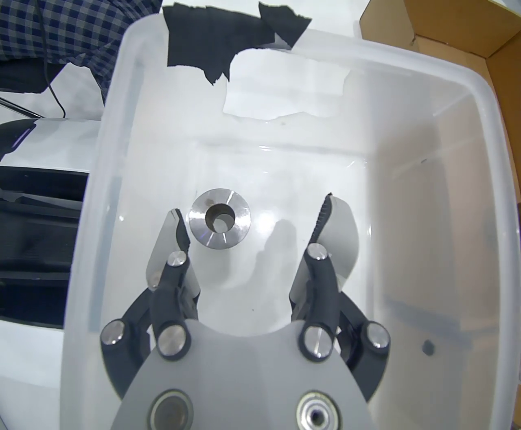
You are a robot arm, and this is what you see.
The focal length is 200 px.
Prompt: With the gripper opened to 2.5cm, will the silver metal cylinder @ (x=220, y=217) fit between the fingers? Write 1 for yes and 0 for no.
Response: 0

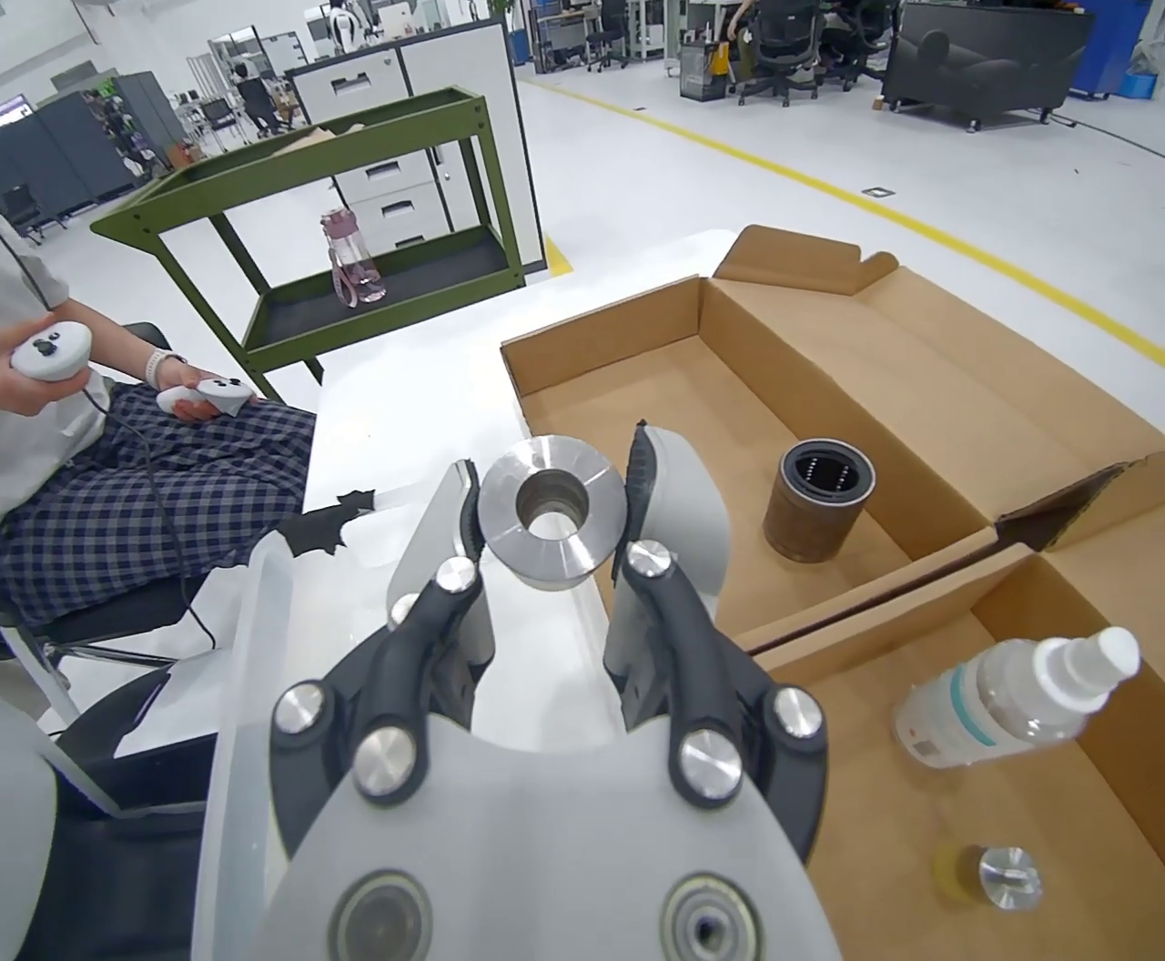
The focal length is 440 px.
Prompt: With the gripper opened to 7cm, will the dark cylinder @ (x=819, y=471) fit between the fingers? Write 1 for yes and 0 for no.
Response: 1

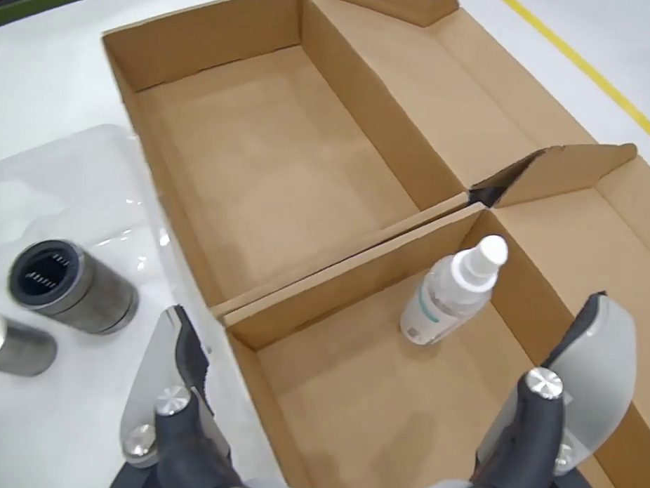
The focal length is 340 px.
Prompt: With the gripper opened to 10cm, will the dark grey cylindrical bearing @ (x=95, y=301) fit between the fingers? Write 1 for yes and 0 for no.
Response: 1

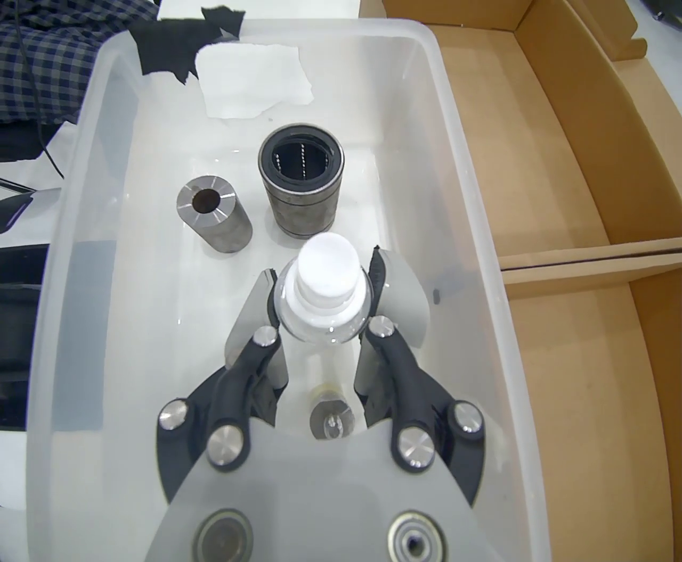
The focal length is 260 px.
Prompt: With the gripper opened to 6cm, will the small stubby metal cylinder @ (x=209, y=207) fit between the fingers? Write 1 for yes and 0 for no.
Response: 1

